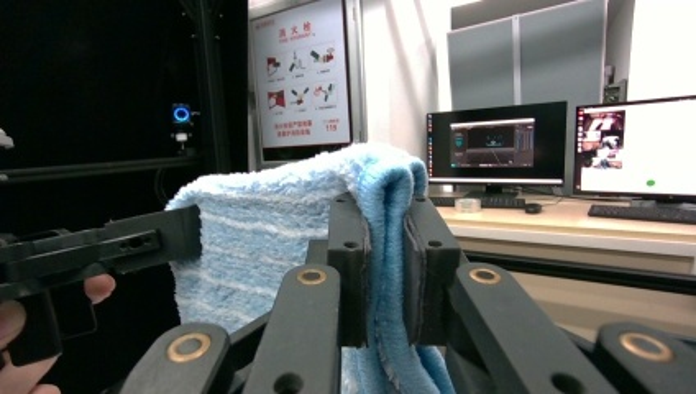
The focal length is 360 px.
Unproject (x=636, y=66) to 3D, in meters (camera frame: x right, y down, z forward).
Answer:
(1.937, -0.873, 2.375)

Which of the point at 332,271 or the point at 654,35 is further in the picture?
the point at 654,35

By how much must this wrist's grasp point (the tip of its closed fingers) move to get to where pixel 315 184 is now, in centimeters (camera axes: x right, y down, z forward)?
(-1.9, -1.1, 0.9)

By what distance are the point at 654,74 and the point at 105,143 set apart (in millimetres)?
3155

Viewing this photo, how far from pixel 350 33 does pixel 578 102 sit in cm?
107.1

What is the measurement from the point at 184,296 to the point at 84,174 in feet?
4.33

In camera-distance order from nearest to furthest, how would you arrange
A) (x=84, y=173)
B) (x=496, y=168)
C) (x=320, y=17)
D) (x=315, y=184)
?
(x=315, y=184) → (x=84, y=173) → (x=320, y=17) → (x=496, y=168)

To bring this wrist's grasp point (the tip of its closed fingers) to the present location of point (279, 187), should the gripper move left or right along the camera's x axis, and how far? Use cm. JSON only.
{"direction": "left", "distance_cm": 3.5}

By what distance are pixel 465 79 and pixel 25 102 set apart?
1.81 metres

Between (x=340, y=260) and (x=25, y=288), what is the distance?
0.14m

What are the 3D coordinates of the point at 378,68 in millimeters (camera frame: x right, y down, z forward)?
(124, -512, 1421)

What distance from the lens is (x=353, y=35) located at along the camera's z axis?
1427 millimetres

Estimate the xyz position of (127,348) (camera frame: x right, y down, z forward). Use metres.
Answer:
(-0.922, 0.638, 1.482)

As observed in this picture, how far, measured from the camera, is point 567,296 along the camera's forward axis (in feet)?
4.06

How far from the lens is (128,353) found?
148.9 cm

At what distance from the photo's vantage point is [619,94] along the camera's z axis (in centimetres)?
274.1

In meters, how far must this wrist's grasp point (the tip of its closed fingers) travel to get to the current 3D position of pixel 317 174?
0.03

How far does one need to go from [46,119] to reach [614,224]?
1896 mm

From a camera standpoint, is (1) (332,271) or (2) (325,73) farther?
(2) (325,73)

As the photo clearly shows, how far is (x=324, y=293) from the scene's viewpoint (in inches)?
2.50

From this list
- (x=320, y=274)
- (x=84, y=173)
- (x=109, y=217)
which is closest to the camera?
(x=320, y=274)

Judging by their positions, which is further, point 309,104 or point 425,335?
point 309,104

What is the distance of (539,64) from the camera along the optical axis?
1657 millimetres

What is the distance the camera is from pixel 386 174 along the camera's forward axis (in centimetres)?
9.2

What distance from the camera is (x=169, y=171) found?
1.51 metres

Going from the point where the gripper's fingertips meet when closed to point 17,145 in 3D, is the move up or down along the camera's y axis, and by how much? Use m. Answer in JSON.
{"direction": "up", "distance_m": 0.164}

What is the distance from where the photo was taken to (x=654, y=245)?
3.442 ft
